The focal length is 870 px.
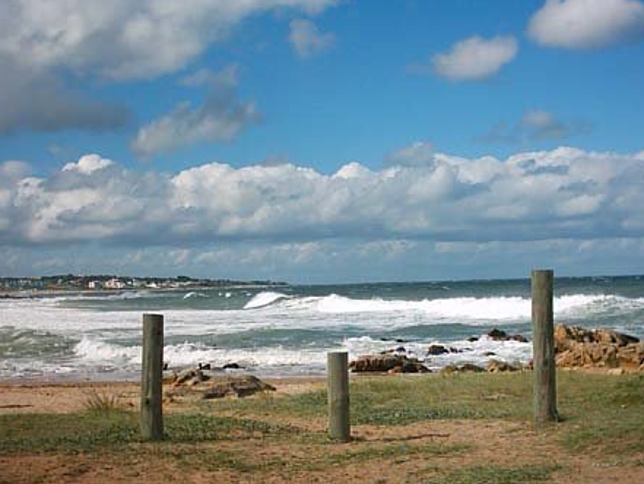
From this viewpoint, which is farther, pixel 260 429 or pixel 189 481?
pixel 260 429

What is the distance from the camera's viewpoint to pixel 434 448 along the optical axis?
10.3 m

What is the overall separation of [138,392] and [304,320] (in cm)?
3068

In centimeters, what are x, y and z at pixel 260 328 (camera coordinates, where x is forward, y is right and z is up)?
(4264, -303, -426)

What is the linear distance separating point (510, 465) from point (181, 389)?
10.6 m

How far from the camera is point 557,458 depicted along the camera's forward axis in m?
9.32

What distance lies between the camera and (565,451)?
9652 millimetres

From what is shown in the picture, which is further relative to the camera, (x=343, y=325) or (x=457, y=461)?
(x=343, y=325)

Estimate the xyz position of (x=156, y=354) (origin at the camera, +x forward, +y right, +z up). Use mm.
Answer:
(10815, -2064, -1410)

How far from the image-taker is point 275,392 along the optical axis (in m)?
17.8

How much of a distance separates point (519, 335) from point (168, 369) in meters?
15.3

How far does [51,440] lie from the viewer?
10832 millimetres

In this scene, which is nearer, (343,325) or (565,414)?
(565,414)

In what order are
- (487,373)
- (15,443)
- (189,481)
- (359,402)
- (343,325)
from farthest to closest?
(343,325) → (487,373) → (359,402) → (15,443) → (189,481)

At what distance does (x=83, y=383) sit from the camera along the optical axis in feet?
73.1

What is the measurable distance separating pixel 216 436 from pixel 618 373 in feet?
31.1

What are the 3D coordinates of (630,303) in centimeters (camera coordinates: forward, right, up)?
(5207, 1868, -373)

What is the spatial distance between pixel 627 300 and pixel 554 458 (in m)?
48.8

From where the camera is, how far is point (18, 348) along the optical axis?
33211mm

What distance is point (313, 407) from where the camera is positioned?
571 inches

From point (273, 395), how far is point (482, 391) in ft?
13.2

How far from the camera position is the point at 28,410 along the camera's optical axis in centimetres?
1588

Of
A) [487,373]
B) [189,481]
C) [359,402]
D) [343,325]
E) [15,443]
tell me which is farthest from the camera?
[343,325]
